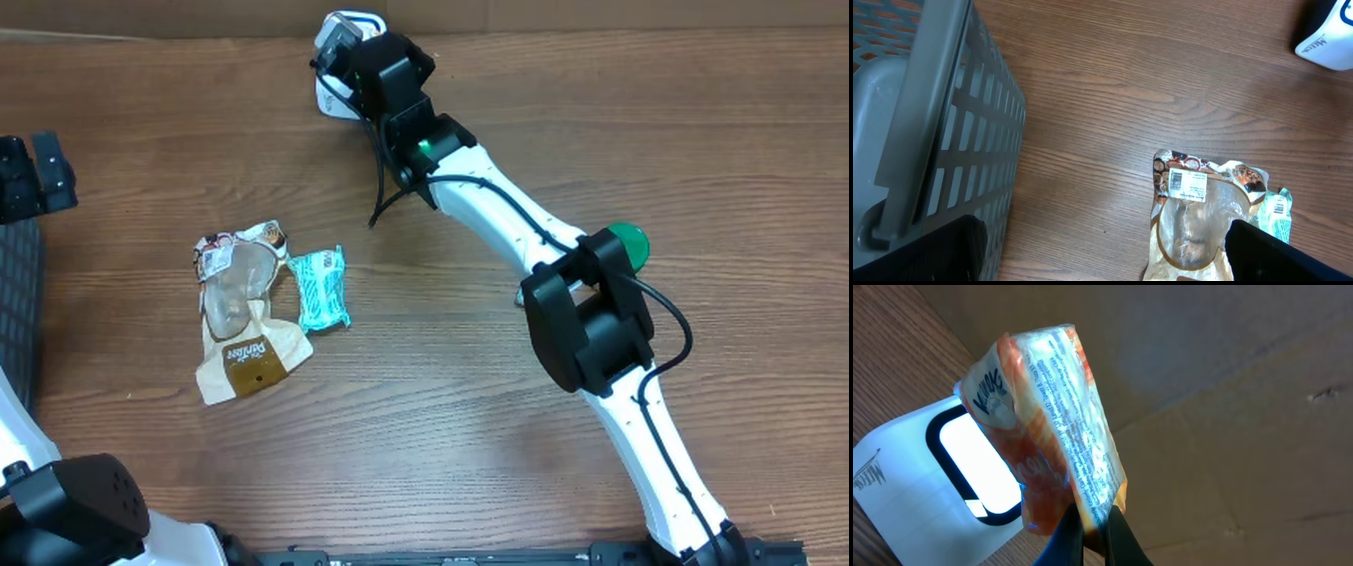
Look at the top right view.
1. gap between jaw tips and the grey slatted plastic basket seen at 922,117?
Around 8.4 cm.
